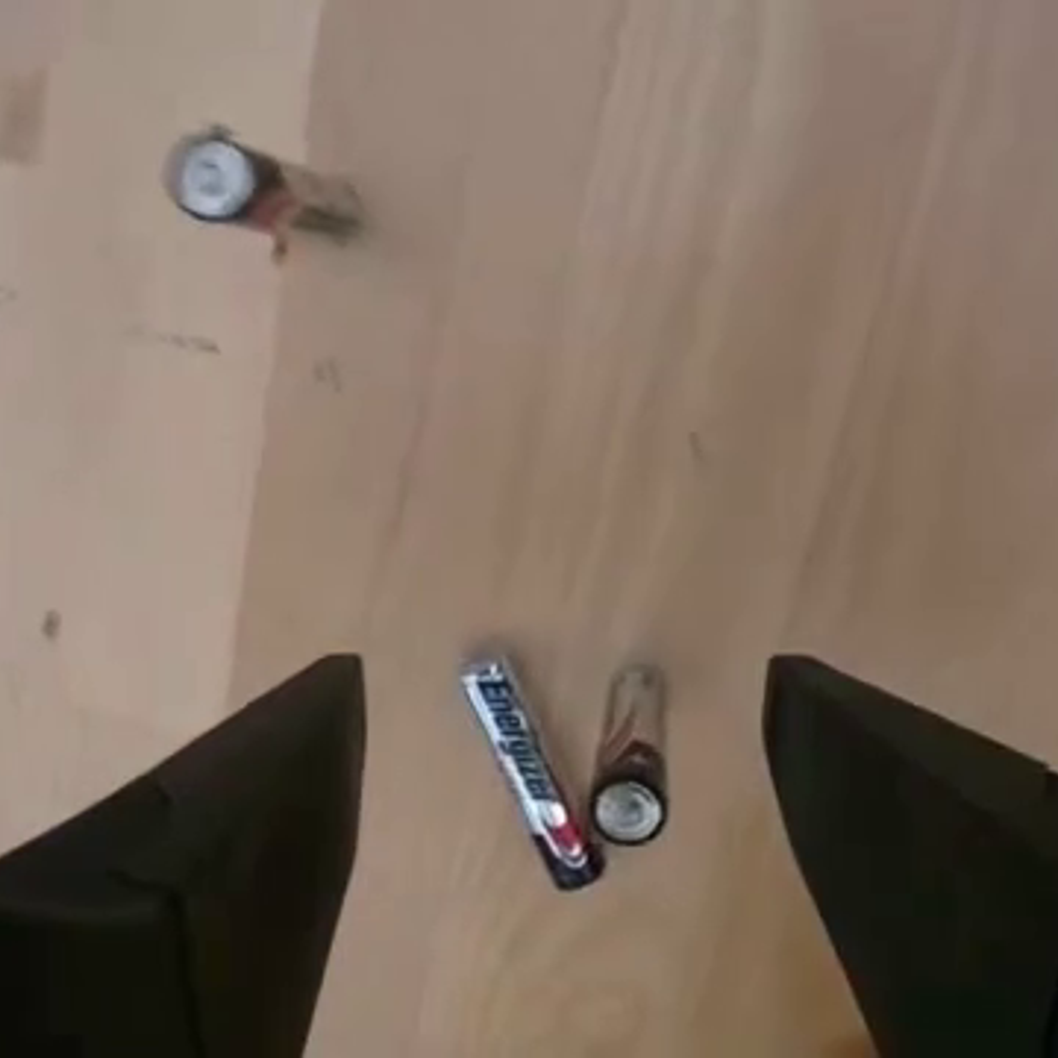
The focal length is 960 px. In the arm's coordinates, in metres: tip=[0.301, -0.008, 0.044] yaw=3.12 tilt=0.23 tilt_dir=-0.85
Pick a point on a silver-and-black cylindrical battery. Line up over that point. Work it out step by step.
Silver-and-black cylindrical battery: at (627, 774)
Going straight down, the gripper lands at: (604, 600)
Gap right in the image ≈ 0.004 m
Gap up in the image ≈ -0.012 m
Image right, in the arm's axes = (cos(yaw), sin(yaw)) = (cos(3.12), sin(3.12)) = (-1.000, 0.022)
Image up, in the arm's axes = (-sin(yaw), cos(yaw)) = (-0.022, -1.000)
Move = gap right * image right + gap up * image up = 0.004 * (-1.000, 0.022) + (-0.012) * (-0.022, -1.000) = (-0.004, 0.012) m
New position = tip + move = (0.301, -0.008) + (-0.004, 0.012) = (0.297, 0.004) m
Distance to move = sqrt((-0.004)^2 + 0.012^2) = 0.013 m
Already lined up (within 0.02 m)? 0.013 < 0.02, so yes
